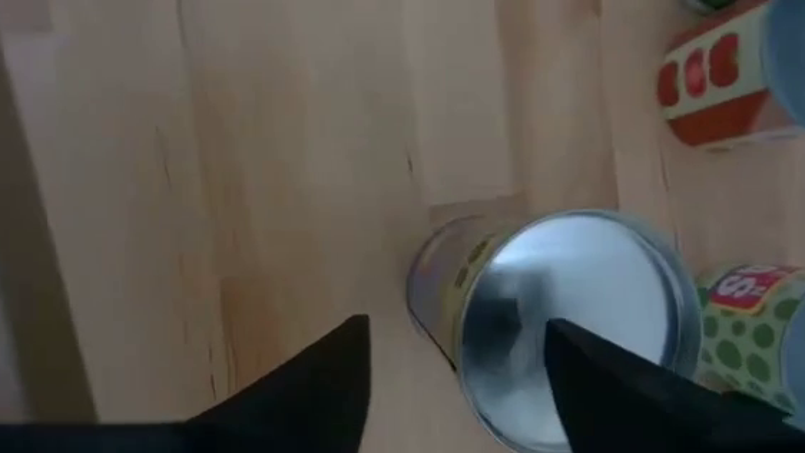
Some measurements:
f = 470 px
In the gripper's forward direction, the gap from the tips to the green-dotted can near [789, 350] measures 6.1 centimetres.
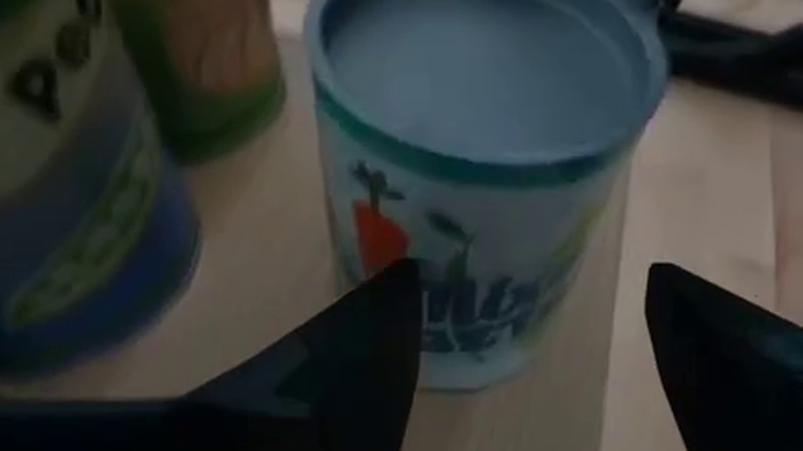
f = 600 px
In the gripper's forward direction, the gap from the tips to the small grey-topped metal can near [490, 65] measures 2.2 centimetres.
